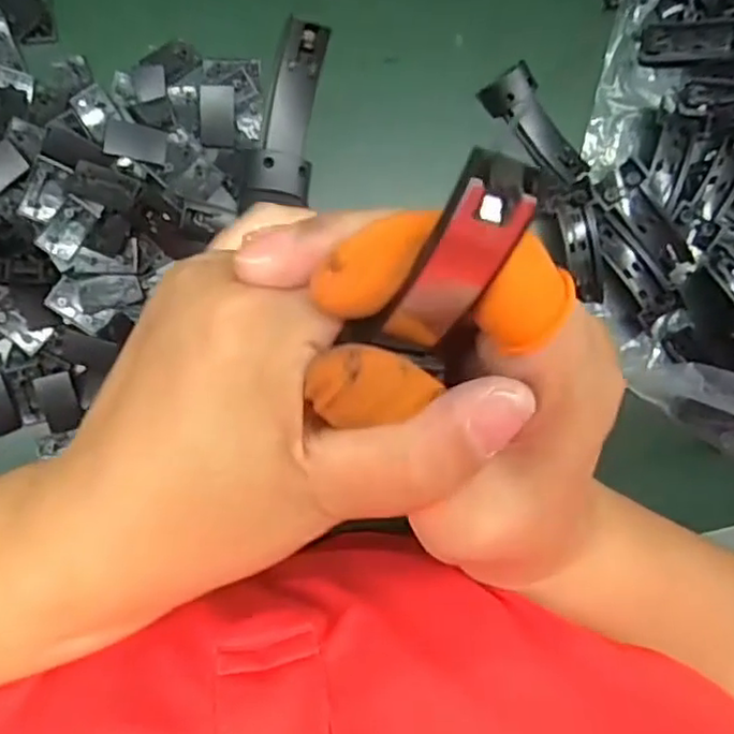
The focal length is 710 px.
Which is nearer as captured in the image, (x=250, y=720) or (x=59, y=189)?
(x=250, y=720)

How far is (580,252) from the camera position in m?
0.343

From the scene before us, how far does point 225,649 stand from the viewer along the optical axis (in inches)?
7.88

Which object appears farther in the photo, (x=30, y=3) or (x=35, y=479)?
(x=30, y=3)

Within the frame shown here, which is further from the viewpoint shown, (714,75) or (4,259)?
(714,75)

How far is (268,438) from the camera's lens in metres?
0.155

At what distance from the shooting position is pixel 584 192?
0.340 meters

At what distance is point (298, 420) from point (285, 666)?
84 mm

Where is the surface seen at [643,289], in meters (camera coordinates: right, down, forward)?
(0.136, -0.038, 0.350)

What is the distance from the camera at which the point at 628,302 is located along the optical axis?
0.352 metres

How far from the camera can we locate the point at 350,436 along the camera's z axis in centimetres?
15.2

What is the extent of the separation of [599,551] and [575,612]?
21 millimetres

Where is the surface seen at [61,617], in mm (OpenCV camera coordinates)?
(-74, 61, 172)

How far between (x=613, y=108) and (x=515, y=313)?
0.244 m

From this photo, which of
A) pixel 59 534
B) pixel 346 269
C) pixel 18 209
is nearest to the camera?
pixel 346 269

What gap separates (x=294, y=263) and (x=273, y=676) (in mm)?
116

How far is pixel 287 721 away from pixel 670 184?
0.968 feet

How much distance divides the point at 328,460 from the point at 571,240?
229mm

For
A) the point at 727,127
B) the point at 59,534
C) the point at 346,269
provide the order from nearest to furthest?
the point at 346,269 → the point at 59,534 → the point at 727,127

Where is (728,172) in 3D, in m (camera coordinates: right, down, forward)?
(0.177, -0.095, 0.348)

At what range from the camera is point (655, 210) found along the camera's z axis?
1.131ft

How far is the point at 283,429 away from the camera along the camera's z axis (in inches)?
6.08

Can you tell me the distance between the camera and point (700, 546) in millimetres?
274
